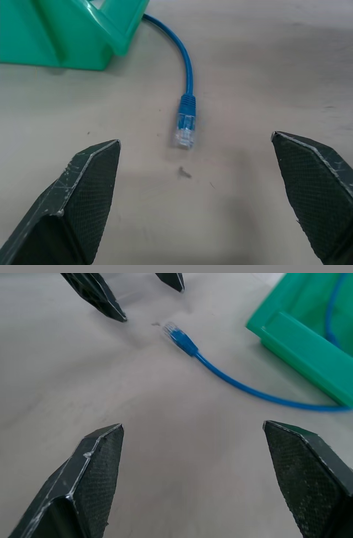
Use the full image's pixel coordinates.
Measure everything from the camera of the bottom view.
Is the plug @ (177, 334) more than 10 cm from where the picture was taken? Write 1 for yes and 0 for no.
1
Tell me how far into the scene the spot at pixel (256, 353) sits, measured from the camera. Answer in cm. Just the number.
21.1
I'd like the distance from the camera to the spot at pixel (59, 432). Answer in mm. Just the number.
148
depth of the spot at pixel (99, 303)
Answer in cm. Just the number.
17.7
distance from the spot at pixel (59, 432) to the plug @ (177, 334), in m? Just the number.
0.132
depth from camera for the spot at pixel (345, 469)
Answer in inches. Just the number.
2.4
